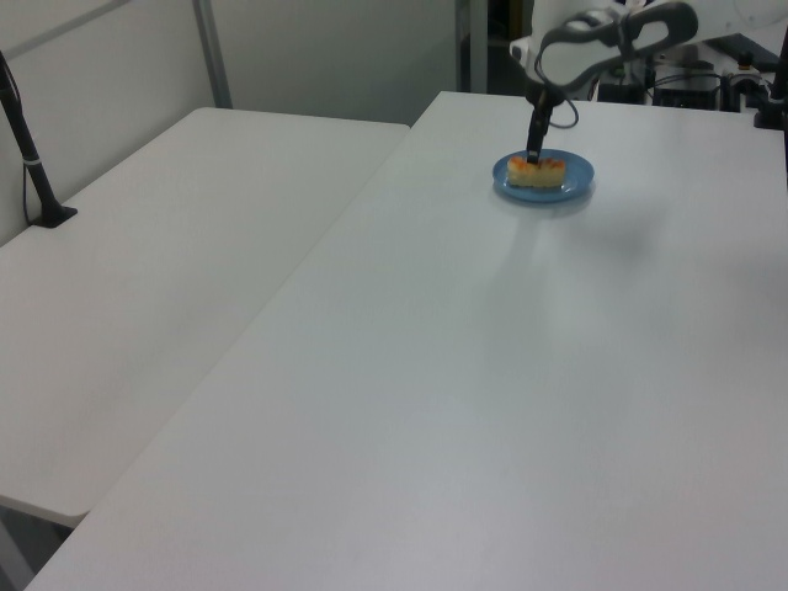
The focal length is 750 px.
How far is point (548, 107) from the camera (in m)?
1.353
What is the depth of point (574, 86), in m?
1.176
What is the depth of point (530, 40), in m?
1.292
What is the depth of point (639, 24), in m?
1.055
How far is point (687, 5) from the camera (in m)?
1.014
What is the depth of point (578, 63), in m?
1.138
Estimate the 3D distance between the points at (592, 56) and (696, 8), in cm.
15.7
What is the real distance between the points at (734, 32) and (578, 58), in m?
0.215
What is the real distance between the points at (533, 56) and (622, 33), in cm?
23.3
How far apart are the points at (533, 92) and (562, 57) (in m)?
0.197
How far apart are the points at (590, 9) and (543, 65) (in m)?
0.124
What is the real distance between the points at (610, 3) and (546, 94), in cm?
19.1
